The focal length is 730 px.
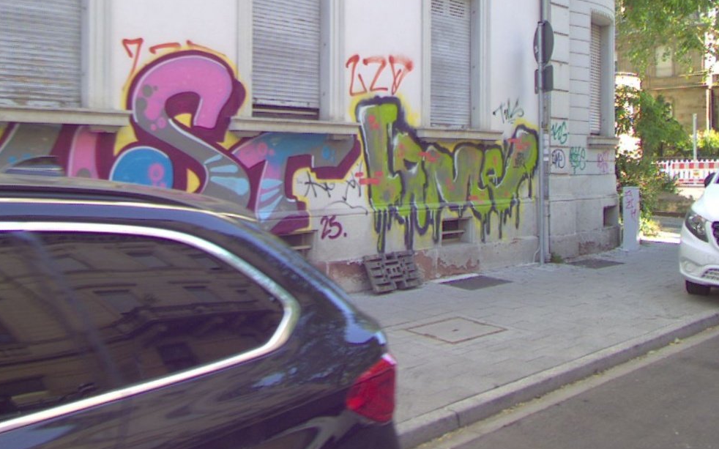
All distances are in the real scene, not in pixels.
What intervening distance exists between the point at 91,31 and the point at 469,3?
18.0ft

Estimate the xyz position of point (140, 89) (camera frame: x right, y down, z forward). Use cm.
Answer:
(-187, -110, 596)

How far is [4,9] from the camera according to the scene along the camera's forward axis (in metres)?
5.19

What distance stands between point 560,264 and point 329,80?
14.3ft

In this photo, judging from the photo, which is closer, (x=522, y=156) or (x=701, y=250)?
(x=701, y=250)

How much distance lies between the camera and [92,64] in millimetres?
5576

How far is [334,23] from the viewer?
756cm

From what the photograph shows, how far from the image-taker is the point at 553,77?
32.7 ft

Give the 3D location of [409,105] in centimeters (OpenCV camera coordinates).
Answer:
(57, -134, 856)

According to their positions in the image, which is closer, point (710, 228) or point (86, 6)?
point (86, 6)

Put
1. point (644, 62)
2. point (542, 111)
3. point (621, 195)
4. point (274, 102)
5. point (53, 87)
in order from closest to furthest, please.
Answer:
point (53, 87) → point (274, 102) → point (542, 111) → point (621, 195) → point (644, 62)

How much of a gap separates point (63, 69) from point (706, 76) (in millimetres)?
57378

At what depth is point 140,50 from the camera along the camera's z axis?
5933mm

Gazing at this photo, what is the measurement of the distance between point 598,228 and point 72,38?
28.4ft

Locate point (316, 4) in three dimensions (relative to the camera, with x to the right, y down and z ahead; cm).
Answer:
(-45, -225, 758)

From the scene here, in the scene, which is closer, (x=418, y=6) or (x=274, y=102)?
(x=274, y=102)

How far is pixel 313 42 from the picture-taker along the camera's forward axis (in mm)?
7565

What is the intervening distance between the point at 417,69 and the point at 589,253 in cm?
443

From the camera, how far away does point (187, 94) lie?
249 inches

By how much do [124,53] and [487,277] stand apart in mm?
5162

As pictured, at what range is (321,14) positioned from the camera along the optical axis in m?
7.60

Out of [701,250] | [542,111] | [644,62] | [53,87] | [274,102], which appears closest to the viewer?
[53,87]

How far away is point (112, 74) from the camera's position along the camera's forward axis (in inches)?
226
